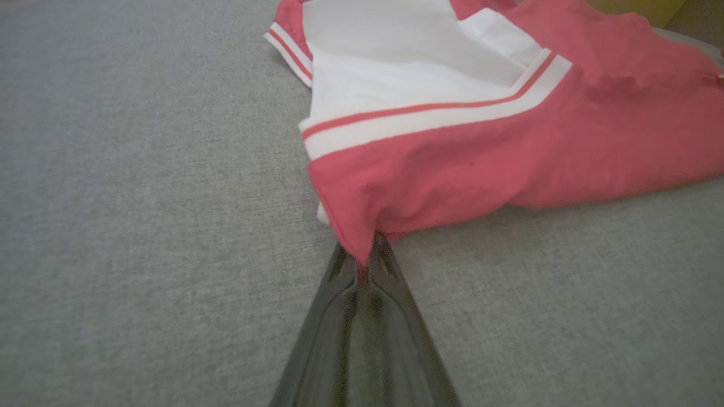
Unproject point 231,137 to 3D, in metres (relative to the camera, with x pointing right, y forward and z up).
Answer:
(-0.059, 0.124, 0.035)

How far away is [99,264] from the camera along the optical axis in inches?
3.48

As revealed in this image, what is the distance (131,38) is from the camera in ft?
0.54

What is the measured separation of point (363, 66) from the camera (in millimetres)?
144

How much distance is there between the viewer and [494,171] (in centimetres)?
10.5

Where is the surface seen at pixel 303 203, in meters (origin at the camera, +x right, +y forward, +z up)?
(-0.023, 0.110, 0.005)

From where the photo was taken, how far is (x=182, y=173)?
111mm

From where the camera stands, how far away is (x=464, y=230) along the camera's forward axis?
0.11m

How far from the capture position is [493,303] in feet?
0.33

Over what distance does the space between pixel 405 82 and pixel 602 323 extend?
0.435ft

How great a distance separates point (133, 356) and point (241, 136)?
9.1 cm

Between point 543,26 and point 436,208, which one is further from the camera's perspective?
point 543,26

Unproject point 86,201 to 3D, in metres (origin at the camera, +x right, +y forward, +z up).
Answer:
(-0.104, 0.100, 0.005)

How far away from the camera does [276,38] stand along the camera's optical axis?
0.16m

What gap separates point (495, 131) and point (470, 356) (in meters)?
0.08

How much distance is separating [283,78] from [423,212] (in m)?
0.11

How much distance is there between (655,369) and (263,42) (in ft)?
0.84

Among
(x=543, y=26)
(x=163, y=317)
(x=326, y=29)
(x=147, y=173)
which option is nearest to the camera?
(x=163, y=317)

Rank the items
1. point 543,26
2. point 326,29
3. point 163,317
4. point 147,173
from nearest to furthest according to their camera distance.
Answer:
point 163,317 < point 147,173 < point 326,29 < point 543,26

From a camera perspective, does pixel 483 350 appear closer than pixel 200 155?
Yes

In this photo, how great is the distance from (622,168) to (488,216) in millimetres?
76

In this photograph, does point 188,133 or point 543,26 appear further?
point 543,26

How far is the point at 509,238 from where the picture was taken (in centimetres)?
11.5
